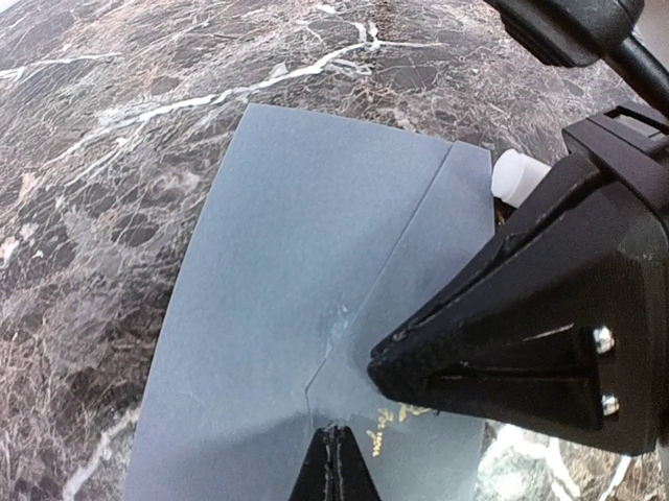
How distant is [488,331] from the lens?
0.210 feet

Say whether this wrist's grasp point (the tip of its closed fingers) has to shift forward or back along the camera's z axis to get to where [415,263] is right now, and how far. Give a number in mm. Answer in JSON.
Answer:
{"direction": "forward", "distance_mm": 28}

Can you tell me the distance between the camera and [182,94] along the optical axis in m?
0.15

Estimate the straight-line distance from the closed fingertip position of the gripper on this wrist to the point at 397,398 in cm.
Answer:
2.2

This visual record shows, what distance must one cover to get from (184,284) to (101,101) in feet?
0.39

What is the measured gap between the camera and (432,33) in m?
0.19

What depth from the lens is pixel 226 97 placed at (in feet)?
0.50

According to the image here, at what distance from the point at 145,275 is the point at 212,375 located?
0.04 m

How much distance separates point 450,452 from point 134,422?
3.97 inches

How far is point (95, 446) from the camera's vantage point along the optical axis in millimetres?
90

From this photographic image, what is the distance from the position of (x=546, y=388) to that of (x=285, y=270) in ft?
0.28

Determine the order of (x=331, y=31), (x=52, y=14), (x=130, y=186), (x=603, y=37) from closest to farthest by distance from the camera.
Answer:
(x=603, y=37) → (x=130, y=186) → (x=331, y=31) → (x=52, y=14)

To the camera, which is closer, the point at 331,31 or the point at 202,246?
the point at 202,246

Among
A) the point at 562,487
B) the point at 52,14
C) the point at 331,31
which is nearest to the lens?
the point at 562,487

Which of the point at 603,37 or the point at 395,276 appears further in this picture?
the point at 395,276

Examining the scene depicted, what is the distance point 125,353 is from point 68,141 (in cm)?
11.3

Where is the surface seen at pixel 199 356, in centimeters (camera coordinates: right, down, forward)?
(-4.0, 3.3, 10.5)

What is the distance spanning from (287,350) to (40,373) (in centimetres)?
9.5

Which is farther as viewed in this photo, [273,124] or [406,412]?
[273,124]

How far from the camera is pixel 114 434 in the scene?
0.304ft

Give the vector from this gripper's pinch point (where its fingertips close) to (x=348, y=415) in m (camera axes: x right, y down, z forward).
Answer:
(0.004, -0.005, 0.007)

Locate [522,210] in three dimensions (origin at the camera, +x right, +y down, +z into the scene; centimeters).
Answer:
(4.6, -1.0, 7.5)

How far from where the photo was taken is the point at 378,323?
112 mm

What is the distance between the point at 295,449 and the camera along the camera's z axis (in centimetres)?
9.5

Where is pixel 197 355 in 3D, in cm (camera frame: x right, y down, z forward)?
(-4.0, 3.2, 10.5)

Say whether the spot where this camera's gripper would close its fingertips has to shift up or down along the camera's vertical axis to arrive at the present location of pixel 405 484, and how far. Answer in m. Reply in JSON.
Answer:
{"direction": "down", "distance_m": 0.017}

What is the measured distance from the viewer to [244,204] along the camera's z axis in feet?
0.42
